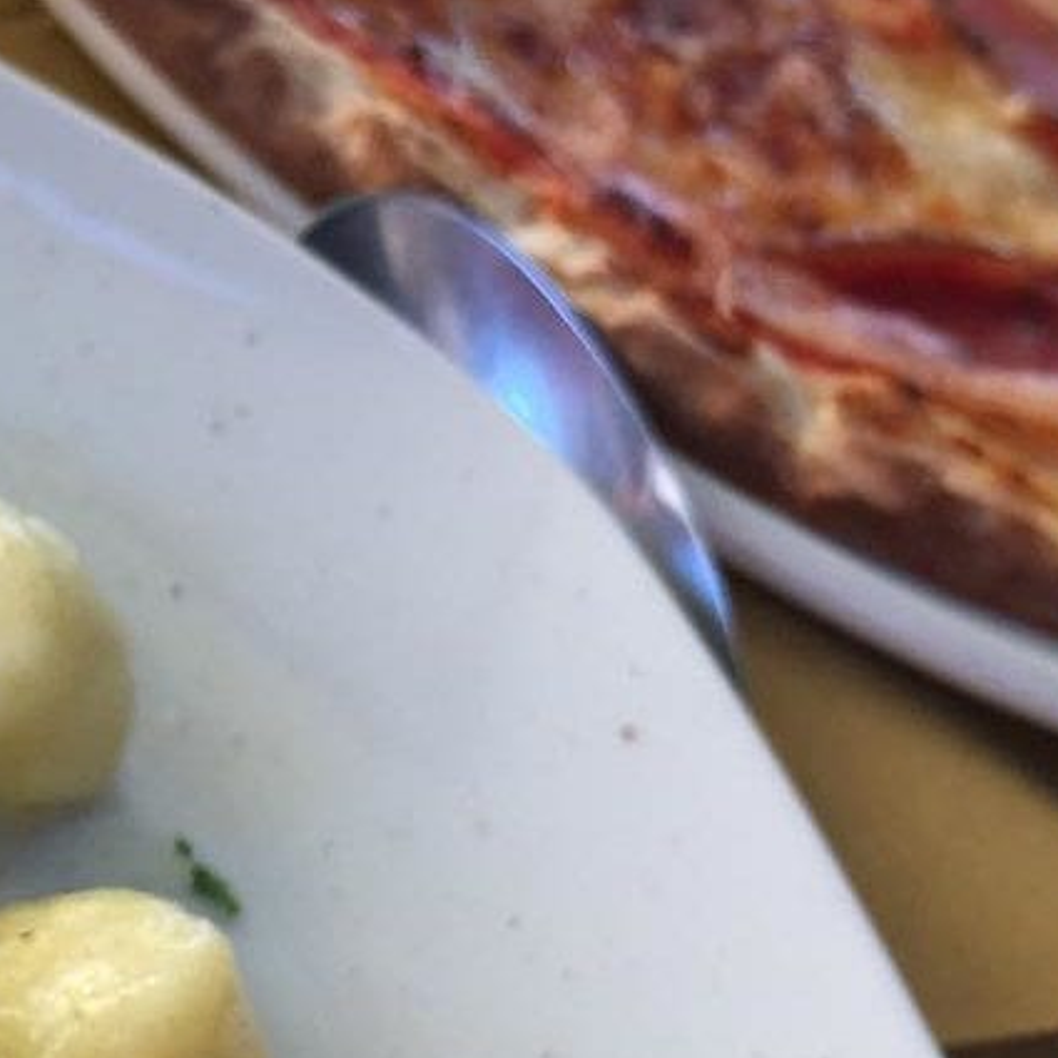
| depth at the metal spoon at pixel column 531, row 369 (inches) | 11 |
